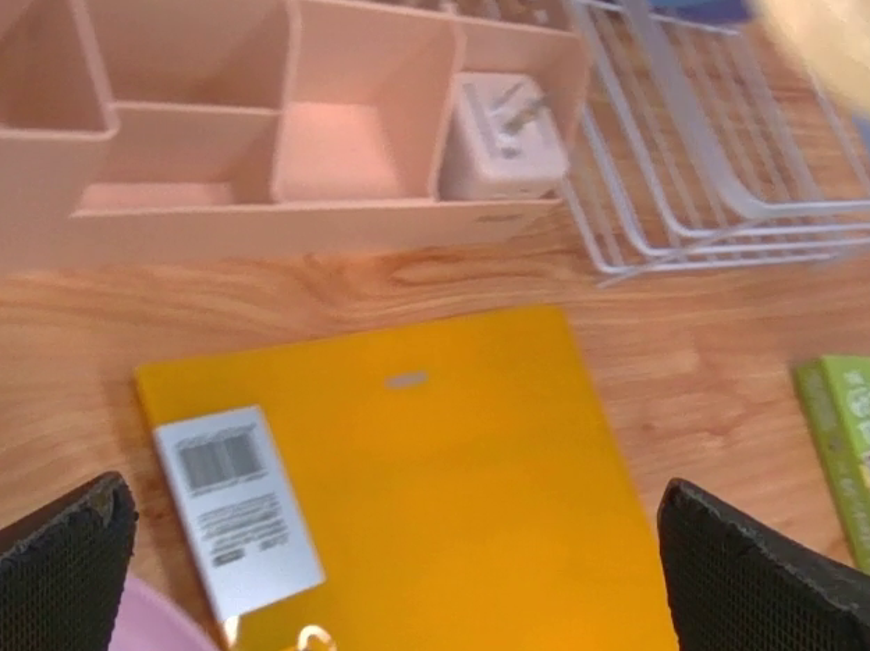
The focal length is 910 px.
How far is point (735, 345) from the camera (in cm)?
56.1
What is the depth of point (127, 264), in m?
0.35
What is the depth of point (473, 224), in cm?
43.5
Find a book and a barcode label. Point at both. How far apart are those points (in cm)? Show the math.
Book: at (418, 522), depth ≈ 37.1 cm
Barcode label: at (220, 456), depth ≈ 32.2 cm
Difference across the image ≈ 7.8 cm
Depth difference = 37.1 − 32.2 = 4.9 cm
Total distance = √(difference across the image² + depth difference²) = √(7.8² + 4.9²) = 9.2 cm
